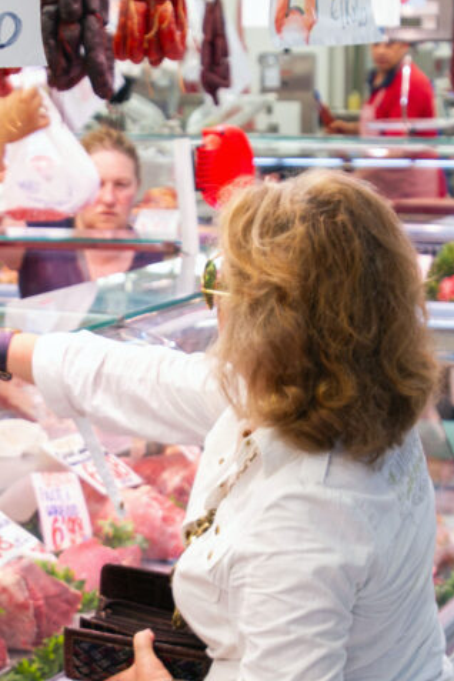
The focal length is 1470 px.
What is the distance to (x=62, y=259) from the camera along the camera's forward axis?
747 cm

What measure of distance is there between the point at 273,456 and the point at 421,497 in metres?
0.26

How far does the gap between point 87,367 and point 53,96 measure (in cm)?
378

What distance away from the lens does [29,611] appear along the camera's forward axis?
2.85m

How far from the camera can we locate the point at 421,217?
8057 millimetres

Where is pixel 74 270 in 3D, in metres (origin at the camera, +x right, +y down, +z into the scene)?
(-0.76, -0.35, 7.38)

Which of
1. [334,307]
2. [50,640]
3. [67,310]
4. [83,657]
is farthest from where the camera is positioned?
[67,310]

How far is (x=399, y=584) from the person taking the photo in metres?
1.98

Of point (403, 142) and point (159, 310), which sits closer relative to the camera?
point (159, 310)

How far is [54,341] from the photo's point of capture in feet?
8.46

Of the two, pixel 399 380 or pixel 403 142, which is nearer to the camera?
pixel 399 380

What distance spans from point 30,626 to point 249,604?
41.4 inches

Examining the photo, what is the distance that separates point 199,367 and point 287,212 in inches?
24.9

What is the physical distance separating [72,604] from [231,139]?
4.13 ft

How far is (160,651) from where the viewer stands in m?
2.20

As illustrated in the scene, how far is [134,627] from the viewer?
91.1 inches

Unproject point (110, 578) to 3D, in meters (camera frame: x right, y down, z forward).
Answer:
(-0.19, 0.39, 2.39)

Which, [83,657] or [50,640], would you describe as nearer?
[83,657]

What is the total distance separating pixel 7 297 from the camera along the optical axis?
26.7ft

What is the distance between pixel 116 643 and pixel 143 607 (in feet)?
0.41

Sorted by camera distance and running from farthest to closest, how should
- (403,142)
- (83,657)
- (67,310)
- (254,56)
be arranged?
(254,56) > (403,142) > (67,310) > (83,657)

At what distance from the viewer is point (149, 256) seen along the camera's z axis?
7419 mm

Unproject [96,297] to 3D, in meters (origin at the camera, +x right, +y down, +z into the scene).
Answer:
(-0.32, -0.10, 3.61)
